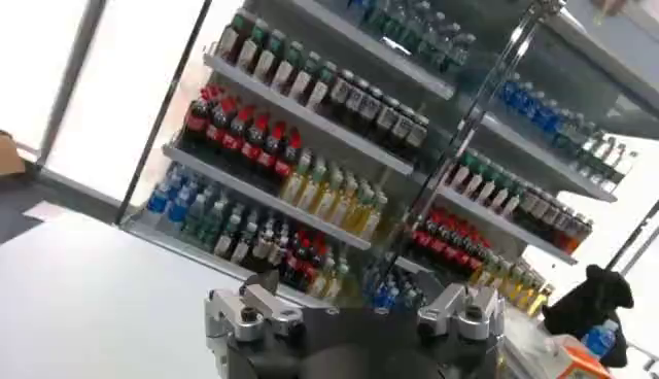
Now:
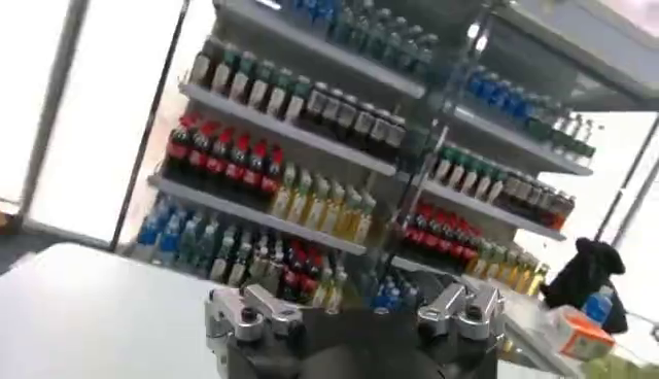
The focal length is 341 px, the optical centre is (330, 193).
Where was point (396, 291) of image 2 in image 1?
[396, 291]
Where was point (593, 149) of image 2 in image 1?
[622, 176]
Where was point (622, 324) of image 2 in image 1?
[621, 360]
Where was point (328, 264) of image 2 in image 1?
[332, 254]
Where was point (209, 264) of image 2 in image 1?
[214, 239]
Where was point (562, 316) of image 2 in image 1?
[561, 345]
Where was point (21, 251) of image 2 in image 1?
[37, 199]
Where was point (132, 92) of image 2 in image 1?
[158, 56]
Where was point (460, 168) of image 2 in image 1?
[479, 177]
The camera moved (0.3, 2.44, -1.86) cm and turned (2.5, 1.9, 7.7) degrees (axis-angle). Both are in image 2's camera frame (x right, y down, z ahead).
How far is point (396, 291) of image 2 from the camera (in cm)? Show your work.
Match in image 1: (396, 291)
Lens distortion: small
Without the rotation = (396, 291) rotated by (-2.5, -1.9, -7.7) degrees = (399, 297)
Shift in y = 297 - 291 = 6 px, too small to triangulate
Depth ~ 152.3 cm
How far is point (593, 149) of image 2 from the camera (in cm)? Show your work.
Match in image 1: (622, 176)
Lens distortion: small
Without the rotation = (622, 176) rotated by (-2.5, -1.9, -7.7) degrees = (598, 154)
Shift in x = 598 - 593 = 5 px, too small to triangulate
Depth ~ 164.8 cm
